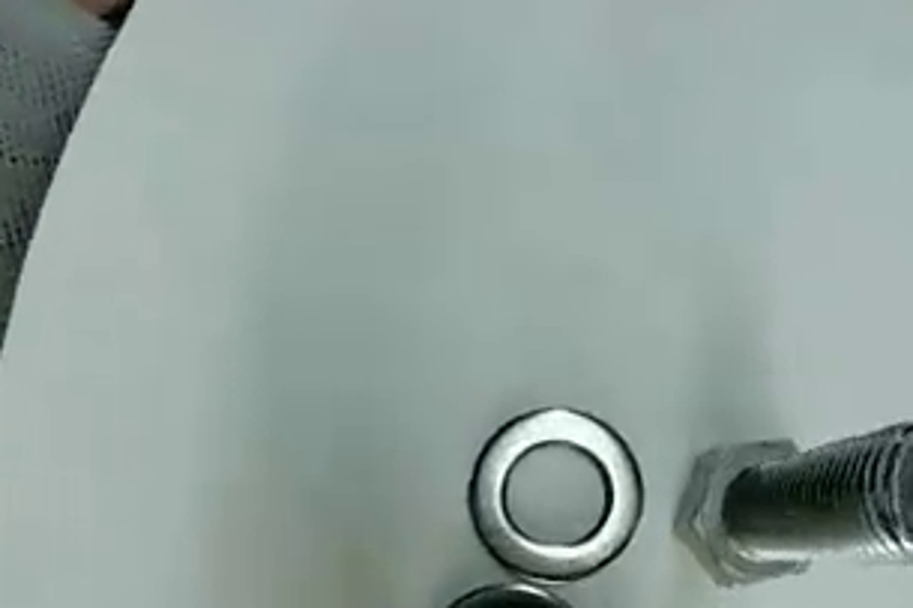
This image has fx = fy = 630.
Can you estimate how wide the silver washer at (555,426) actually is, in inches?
1.5in wide.

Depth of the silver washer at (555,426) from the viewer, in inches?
About 5.4in.

